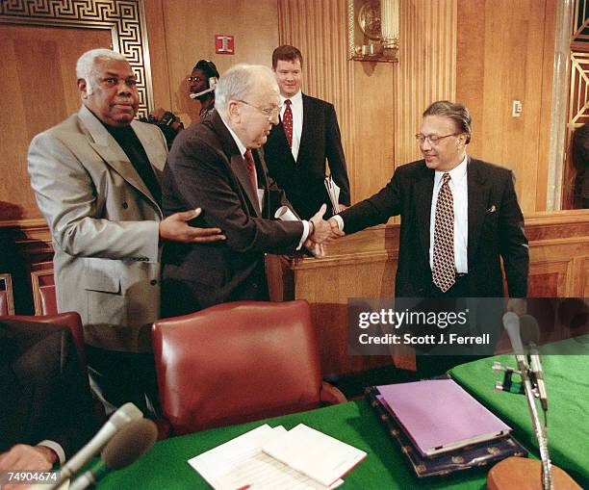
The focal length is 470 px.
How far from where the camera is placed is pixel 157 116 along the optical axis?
3.29 meters

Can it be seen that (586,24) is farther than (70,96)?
Yes

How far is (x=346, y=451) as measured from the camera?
0.98m

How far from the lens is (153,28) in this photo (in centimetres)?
350

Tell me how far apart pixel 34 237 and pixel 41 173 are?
1761mm

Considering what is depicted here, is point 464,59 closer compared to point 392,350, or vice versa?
point 392,350

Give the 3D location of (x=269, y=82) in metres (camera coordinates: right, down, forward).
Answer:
(-0.09, -0.60, 1.73)

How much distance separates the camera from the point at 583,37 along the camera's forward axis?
4.71 m

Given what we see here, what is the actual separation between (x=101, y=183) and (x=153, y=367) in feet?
2.68

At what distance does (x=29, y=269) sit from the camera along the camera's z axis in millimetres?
3270

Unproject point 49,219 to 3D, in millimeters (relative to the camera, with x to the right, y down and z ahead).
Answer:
(-898, -95, 1725)

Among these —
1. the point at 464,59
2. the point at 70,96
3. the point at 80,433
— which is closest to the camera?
the point at 80,433

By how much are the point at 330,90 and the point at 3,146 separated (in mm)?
2493

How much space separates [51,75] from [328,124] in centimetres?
204

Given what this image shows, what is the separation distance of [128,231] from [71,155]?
1.19ft

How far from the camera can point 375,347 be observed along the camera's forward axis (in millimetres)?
2498

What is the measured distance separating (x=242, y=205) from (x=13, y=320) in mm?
847

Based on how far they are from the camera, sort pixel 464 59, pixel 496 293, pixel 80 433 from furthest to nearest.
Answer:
pixel 464 59 > pixel 496 293 > pixel 80 433

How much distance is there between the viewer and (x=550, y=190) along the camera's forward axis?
490 centimetres

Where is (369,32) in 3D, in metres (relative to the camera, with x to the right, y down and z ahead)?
(0.61, -1.75, 3.88)

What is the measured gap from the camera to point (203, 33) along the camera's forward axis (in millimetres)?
3623

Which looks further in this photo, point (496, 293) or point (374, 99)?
point (374, 99)

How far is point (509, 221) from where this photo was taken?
80.4 inches
